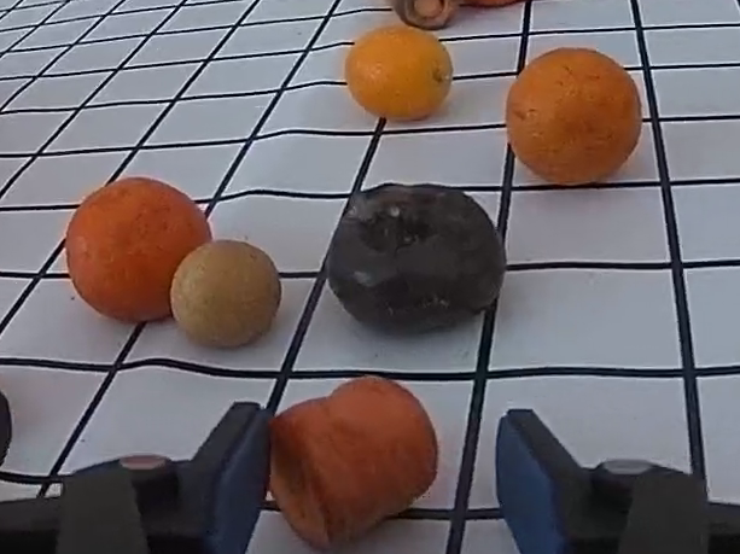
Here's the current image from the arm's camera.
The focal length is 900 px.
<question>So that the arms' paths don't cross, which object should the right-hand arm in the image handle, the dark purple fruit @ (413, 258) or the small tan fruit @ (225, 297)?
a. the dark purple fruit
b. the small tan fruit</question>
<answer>a. the dark purple fruit</answer>
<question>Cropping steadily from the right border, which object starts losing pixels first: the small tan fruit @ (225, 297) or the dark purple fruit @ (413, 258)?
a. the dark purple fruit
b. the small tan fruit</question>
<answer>a. the dark purple fruit</answer>
